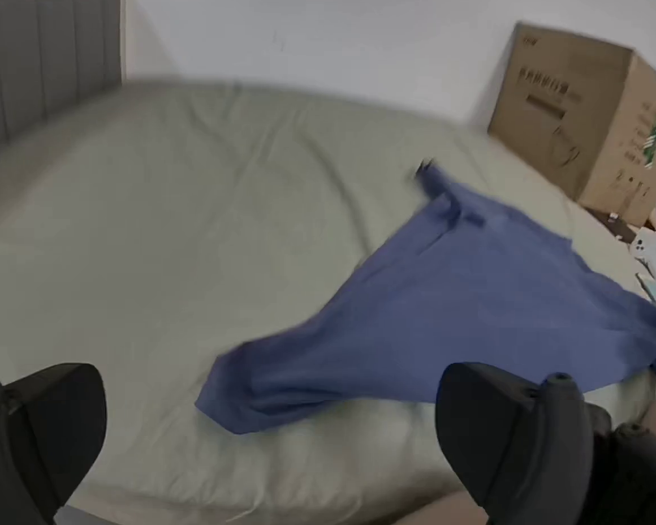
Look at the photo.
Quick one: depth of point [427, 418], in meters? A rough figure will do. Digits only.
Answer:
0.24
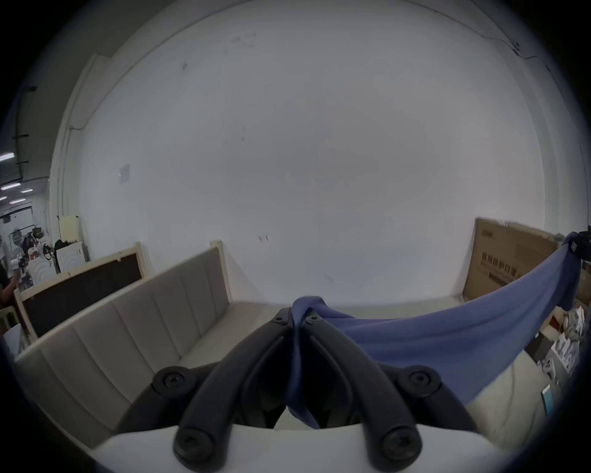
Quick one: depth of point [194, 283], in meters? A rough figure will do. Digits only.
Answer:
0.68
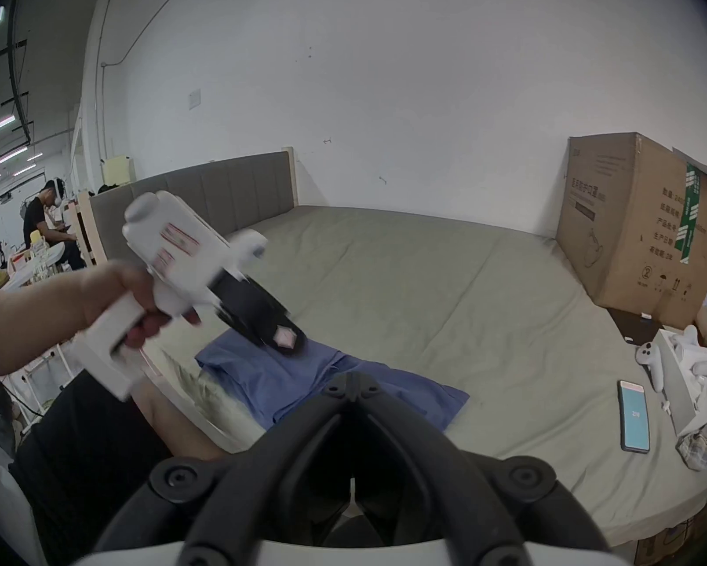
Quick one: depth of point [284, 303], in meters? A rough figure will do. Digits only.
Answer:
0.59
